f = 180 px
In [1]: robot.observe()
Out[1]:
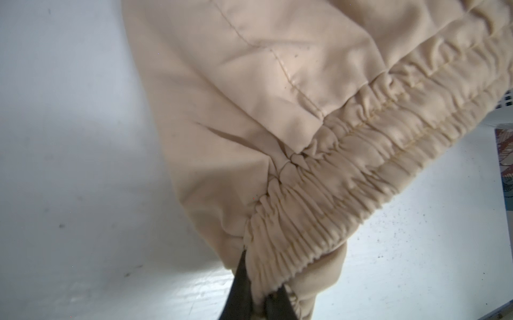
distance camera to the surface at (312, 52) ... 9.1 centimeters
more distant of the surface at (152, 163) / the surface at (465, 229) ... the surface at (465, 229)
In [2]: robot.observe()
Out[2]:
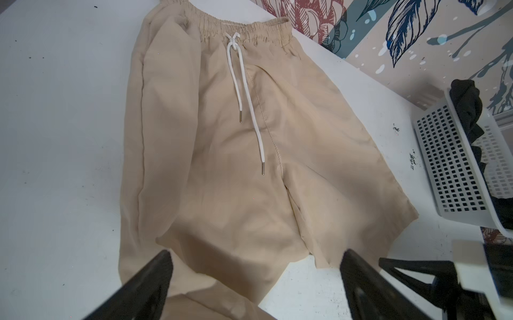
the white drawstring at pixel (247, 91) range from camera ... 34.1 centimeters
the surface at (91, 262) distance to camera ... 19.2 centimeters
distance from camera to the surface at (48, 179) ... 19.9 centimeters
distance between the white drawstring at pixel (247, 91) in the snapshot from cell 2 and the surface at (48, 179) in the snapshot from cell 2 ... 29.1 centimeters
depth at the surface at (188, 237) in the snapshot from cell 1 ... 12.7 centimeters
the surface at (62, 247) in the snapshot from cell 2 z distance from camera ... 18.7 centimeters
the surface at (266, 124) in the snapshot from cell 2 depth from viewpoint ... 33.2 centimeters
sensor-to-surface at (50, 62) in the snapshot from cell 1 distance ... 10.3 centimeters
